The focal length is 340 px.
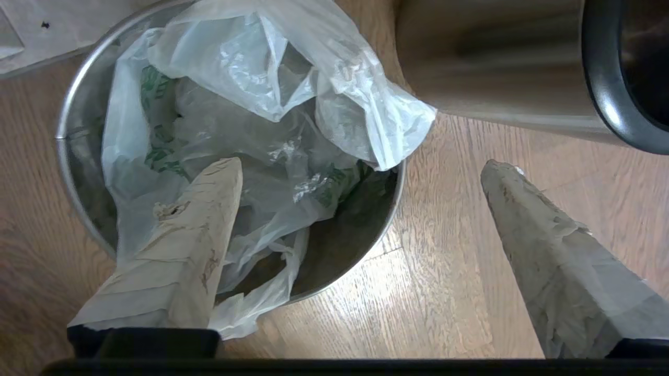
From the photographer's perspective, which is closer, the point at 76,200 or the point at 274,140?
the point at 76,200

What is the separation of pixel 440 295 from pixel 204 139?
0.54m

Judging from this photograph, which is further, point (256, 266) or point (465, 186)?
point (465, 186)

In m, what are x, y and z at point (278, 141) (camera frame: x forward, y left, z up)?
(0.247, 0.041, 0.036)

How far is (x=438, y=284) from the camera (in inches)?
25.08

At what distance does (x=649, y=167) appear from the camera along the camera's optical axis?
24.96 inches

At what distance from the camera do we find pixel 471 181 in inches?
22.86

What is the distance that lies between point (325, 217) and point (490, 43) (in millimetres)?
221

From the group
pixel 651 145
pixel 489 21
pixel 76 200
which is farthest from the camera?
pixel 489 21

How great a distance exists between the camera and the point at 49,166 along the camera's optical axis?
0.46 meters

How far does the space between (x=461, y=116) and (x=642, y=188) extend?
45.4 centimetres

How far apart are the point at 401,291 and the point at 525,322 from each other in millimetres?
307

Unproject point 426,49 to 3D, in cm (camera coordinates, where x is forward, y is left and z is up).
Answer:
(41.7, -11.5, 17.6)

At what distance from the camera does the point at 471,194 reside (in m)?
0.59

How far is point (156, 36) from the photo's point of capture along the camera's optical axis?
0.20 m

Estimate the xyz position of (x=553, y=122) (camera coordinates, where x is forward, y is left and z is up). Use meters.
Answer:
(0.294, -0.194, 0.061)

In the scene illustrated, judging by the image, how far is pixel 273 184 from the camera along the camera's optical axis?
25.7cm

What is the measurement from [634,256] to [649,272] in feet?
0.23

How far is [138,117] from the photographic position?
231mm

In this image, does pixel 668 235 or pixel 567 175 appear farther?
pixel 668 235

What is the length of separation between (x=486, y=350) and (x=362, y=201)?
63.1 centimetres

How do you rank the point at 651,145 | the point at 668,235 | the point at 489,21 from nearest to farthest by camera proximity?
the point at 651,145, the point at 489,21, the point at 668,235

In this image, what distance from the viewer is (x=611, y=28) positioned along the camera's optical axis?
8.39 inches
